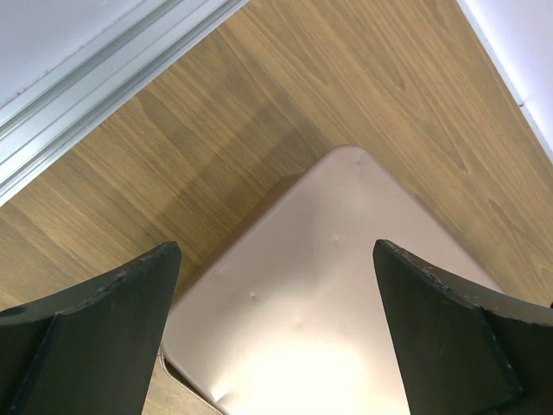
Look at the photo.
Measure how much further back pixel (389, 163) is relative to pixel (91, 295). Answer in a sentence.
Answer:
Behind pixel (91, 295), at a greater camera distance, sits pixel (389, 163), by 0.26 m.
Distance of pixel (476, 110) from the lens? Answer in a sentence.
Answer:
The depth at pixel (476, 110) is 0.39 m.
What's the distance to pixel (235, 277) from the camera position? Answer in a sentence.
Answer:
The camera is separated from pixel (235, 277) by 0.20 m.
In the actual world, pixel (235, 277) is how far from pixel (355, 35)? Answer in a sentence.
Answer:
A string stretched from pixel (235, 277) to pixel (355, 35) would measure 0.27 m.
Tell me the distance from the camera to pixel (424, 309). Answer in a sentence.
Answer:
Pixel (424, 309) appears at a camera distance of 0.10 m.
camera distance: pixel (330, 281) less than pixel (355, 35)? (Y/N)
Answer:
Y.
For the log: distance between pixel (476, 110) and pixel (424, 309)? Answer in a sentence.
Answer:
The estimated distance from pixel (424, 309) to pixel (476, 110) is 0.38 m.
